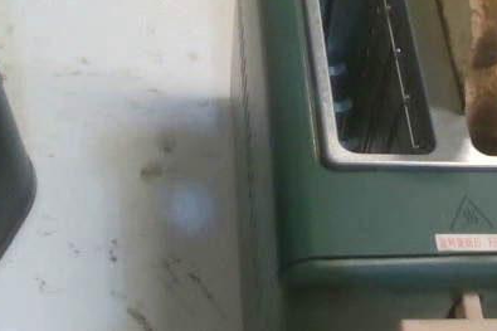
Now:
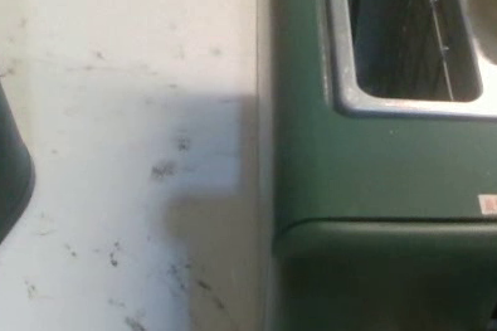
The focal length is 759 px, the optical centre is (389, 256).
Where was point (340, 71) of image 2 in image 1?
[325, 131]
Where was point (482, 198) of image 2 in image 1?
[438, 237]
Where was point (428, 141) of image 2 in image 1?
[396, 189]
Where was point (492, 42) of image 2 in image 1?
[445, 99]
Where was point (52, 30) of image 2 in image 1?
[38, 36]
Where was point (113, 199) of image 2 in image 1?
[108, 200]
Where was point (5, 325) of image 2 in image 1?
[22, 317]
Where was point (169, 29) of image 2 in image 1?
[147, 34]
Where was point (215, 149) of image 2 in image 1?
[197, 151]
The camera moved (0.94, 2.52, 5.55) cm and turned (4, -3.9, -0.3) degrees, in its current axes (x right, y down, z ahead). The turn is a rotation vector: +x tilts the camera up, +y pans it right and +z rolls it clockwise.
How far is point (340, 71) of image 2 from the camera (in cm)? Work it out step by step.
Same point in image 1: (325, 131)
Lens distortion: small
With the camera's turn undone = (325, 131) rotated by (-4, 3.9, 0.3) degrees = (378, 185)
Shift in y = 185 - 71 = 114 px
Pixels from centre = 185 - 256 = -71 px
Depth = (focal length * move down - pixels from centre * move ahead) / shift = (759 * 2.52 - (-71) * 5.55) / 114 = (1912.68 - (-394.05)) / 114 = 2306.73 / 114 = 20.2 cm
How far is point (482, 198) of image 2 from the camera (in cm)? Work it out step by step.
Same point in image 1: (438, 237)
Lens distortion: small
With the camera's turn undone = (438, 237) rotated by (-4, 3.9, 0.3) degrees = (490, 290)
Shift in y = 290 - 198 = 92 px
Pixels from centre = 290 - 256 = 34 px
Depth = (focal length * move down - pixels from centre * move ahead) / shift = (759 * 2.52 - 34 * 5.55) / 92 = (1912.68 - 188.7) / 92 = 1723.98 / 92 = 18.7 cm
